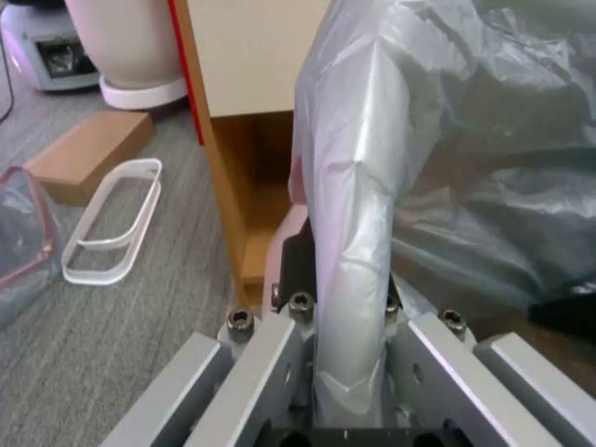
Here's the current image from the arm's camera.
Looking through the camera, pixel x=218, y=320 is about 0.518 meters away.
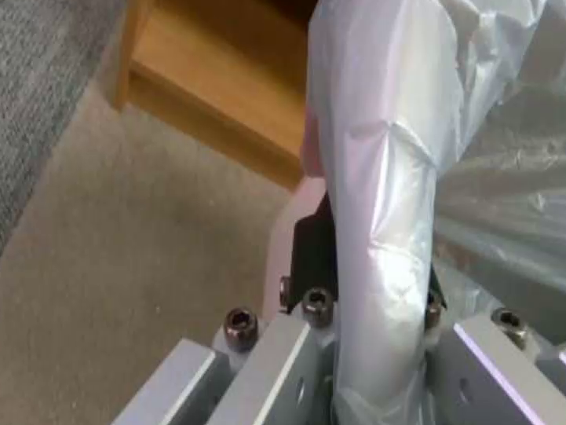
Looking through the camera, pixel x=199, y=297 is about 0.424 meters away.
